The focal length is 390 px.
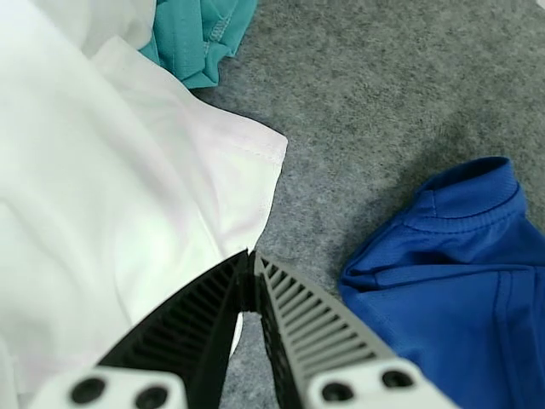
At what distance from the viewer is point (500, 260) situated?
0.614ft

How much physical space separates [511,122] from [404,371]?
0.638ft

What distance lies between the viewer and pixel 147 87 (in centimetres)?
15.9

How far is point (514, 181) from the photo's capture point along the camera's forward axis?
0.610 ft

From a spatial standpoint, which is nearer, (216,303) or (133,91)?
(216,303)

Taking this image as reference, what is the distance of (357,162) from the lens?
0.665 feet

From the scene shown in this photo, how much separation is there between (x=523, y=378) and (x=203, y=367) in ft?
0.539

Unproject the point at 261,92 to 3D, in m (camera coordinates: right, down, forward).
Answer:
(-0.002, -0.054, 0.194)

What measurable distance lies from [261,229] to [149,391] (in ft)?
0.403

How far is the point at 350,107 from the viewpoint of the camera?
20.1 centimetres

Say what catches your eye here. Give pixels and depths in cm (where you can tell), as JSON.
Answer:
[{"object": "teal shirt", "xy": [200, 38], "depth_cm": 17.4}, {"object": "white shirt", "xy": [103, 188]}]

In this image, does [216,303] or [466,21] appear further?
[466,21]

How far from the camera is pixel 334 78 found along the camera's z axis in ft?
0.655

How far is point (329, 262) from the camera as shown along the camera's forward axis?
20.0cm

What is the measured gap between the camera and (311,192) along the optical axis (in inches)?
7.83

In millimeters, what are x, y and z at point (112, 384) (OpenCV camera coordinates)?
(-28, 34, 72)

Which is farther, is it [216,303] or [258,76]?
[258,76]

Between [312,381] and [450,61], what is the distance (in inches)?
7.70
